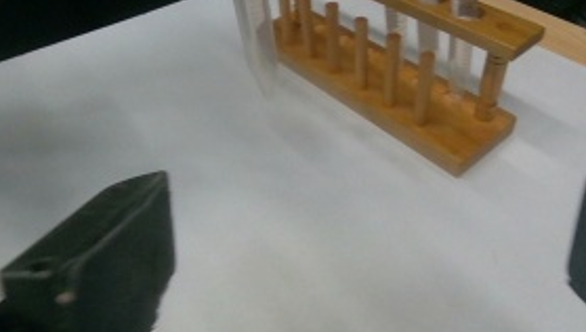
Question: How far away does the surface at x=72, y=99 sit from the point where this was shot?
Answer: 402 millimeters

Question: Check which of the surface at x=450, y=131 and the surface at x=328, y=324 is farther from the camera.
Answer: the surface at x=450, y=131

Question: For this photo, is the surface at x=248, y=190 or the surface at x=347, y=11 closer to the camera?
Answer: the surface at x=248, y=190

